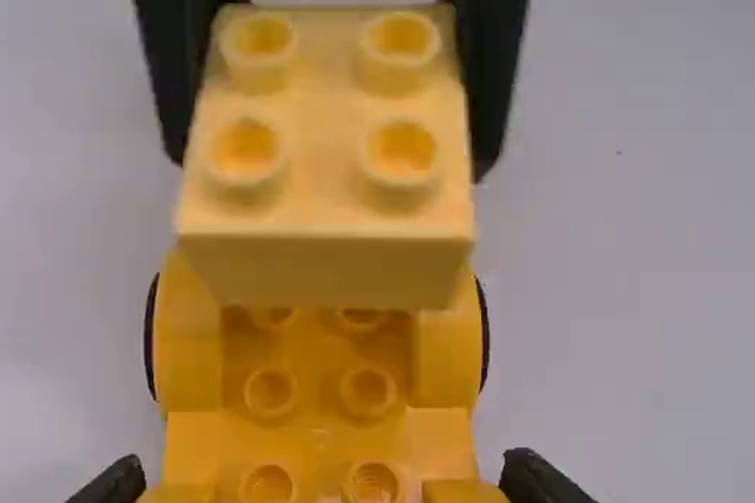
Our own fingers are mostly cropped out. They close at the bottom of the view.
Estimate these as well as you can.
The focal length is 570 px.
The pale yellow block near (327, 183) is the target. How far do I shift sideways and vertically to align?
Left 0.0 cm, then up 5.4 cm

